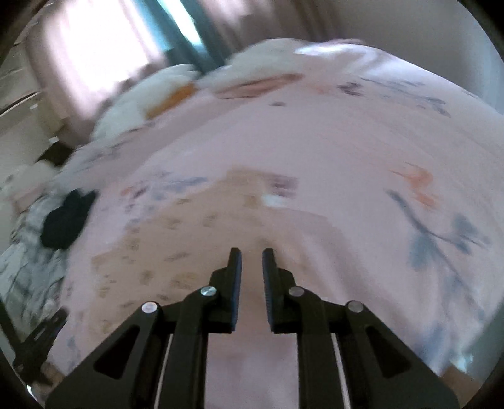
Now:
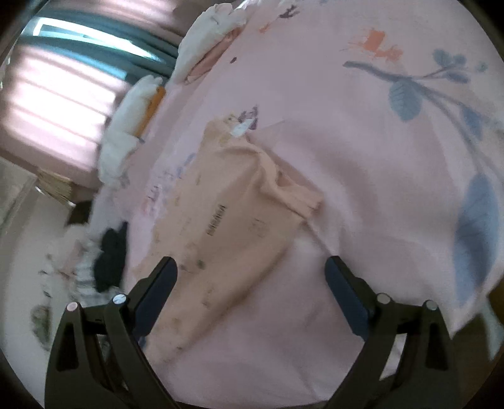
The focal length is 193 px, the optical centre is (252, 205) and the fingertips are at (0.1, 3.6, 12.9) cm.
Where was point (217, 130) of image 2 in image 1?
[247, 181]
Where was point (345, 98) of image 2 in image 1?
[375, 227]
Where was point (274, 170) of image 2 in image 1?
[296, 258]
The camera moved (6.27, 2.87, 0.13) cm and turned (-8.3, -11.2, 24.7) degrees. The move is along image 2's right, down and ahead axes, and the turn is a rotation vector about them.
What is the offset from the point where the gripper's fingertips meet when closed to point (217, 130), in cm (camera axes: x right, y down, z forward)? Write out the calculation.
Same point in image 1: (247, 181)
Lens distortion: small
With the camera's turn undone = (247, 181) rotated by (8.3, 11.2, -24.7) degrees = (268, 149)
Parallax in x = 268 − 217 = 51 px
Pixels from centre = 268 − 252 = 16 px
Depth = (focal length × move right − pixels from centre × move ahead) ÷ parallax = (193 × 6.27 − 16 × 0.13) ÷ 51 = (1210.11 − 2.08) ÷ 51 = 1208.03 ÷ 51 = 23.7 cm
Right of the camera ≈ -4.7 cm
Down from the camera ≈ -9.8 cm
From the fingertips = (right, down, depth) − fingertips = (-4.7, -9.8, 23.7) − (0.1, 3.6, 12.9) = (-4.8, -13.4, 10.8) cm
Between the fingers? no
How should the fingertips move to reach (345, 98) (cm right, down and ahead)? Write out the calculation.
Same point in image 1: (375, 227)
Lens distortion: too large to triangulate
Depth ≈ 12.4 cm
Right of the camera ≈ 7.4 cm
Down from the camera ≈ -8.6 cm
From the fingertips = (right, down, depth) − fingertips = (7.4, -8.6, 12.4) − (0.1, 3.6, 12.9) = (7.3, -12.2, -0.5) cm
Between the fingers? no
